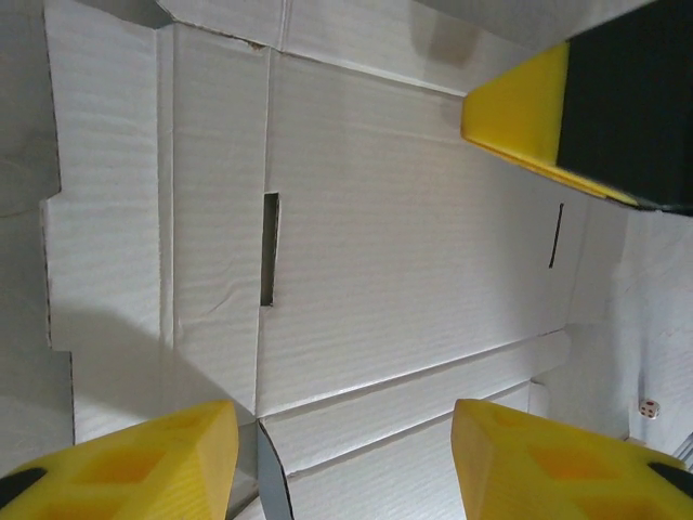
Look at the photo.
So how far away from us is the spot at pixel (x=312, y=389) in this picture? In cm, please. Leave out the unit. 17.6
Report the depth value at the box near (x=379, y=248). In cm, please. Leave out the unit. 18.6
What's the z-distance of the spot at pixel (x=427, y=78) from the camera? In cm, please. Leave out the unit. 18.7
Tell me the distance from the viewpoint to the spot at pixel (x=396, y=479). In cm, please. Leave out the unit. 21.6
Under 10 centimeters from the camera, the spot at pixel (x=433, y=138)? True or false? false
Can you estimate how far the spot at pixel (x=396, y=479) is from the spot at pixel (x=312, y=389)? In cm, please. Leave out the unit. 8.1
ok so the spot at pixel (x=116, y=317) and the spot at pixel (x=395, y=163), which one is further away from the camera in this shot spot at pixel (x=395, y=163)
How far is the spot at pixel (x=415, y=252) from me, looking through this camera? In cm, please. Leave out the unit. 19.9
